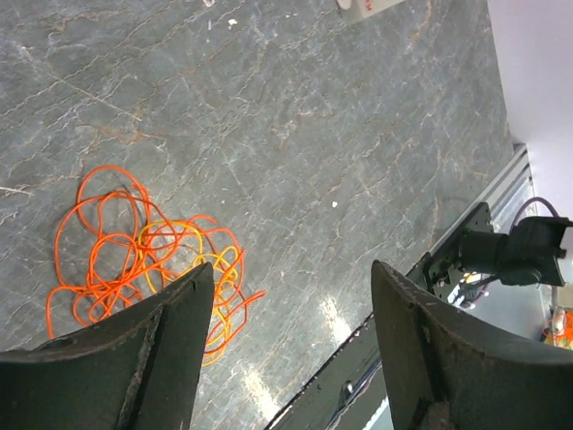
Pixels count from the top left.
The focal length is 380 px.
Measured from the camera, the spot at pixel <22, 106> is 24.3 centimeters away.
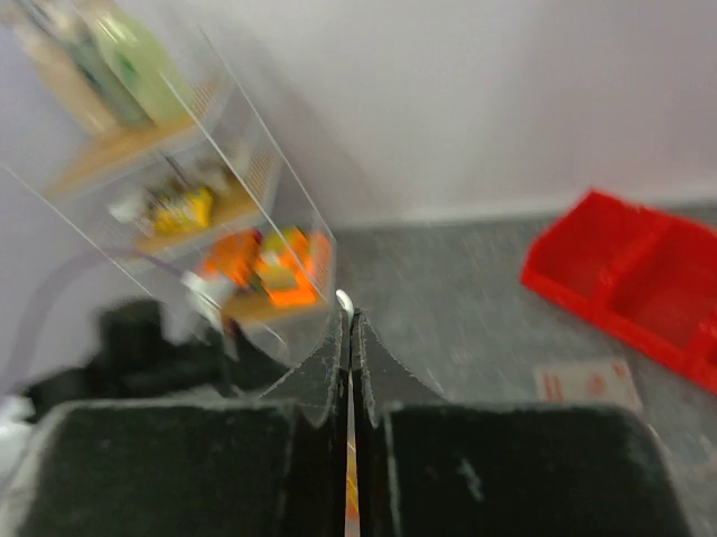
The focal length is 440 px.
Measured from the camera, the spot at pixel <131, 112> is 66.3 centimeters away.
